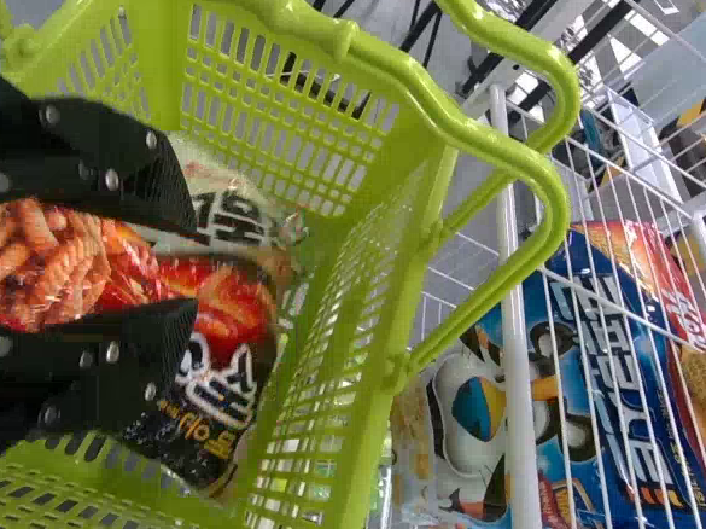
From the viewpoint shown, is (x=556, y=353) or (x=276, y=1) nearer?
(x=276, y=1)

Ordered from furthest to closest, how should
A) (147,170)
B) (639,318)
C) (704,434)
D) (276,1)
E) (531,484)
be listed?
(639,318) > (704,434) > (531,484) > (147,170) > (276,1)

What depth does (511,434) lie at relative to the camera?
216mm

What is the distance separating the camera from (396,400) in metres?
0.500

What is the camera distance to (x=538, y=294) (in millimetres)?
417

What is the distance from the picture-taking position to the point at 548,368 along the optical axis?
15.22 inches

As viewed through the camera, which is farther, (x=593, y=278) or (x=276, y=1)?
(x=593, y=278)

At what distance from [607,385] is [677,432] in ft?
0.186

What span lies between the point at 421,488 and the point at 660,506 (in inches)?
7.65

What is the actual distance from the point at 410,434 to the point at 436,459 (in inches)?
1.63

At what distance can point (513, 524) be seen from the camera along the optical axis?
19.4 cm

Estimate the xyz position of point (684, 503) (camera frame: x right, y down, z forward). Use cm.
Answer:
(21.7, 15.6, 30.6)

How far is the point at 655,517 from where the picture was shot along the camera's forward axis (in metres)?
0.309

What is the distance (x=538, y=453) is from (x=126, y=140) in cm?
35.6

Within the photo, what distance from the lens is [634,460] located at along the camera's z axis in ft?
1.077

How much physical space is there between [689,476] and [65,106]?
379mm

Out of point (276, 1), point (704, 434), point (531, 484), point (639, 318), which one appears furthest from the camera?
point (639, 318)

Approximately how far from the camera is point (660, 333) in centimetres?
32.8

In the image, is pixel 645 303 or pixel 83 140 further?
pixel 645 303

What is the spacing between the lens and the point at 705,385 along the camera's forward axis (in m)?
0.293

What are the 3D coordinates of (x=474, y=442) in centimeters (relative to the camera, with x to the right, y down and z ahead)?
(10.4, 15.3, 40.5)

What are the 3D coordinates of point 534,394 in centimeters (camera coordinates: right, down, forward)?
(14.7, 10.6, 38.3)

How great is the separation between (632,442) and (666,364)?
6.1 cm
